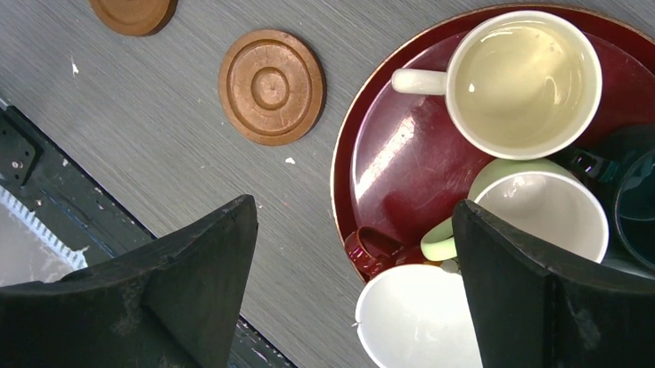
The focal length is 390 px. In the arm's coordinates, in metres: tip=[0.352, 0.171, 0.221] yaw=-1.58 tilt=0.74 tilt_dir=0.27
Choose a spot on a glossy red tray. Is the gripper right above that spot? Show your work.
Glossy red tray: pixel (406, 163)
Spot straight below the gripper: (412, 142)
Error right in the picture ≈ -0.005 m
Error up in the picture ≈ -0.020 m
Picture right, in the arm's axes = (cos(yaw), sin(yaw)) = (cos(-1.58), sin(-1.58)) = (-0.009, -1.000)
Picture up, in the arm's axes = (-sin(yaw), cos(yaw)) = (1.000, -0.009)
Move = error right × picture right + error up × picture up = -0.005 × (-0.009, -1.000) + (-0.020) × (1.000, -0.009) = (-0.020, 0.005) m
Goal = tip + move = (0.352, 0.171) + (-0.020, 0.005) = (0.332, 0.176) m
Distance to move = √((-0.020)² + 0.005²) = 0.021 m
Lined up (within 0.02 m)? 0.021 ≥ 0.02, so no
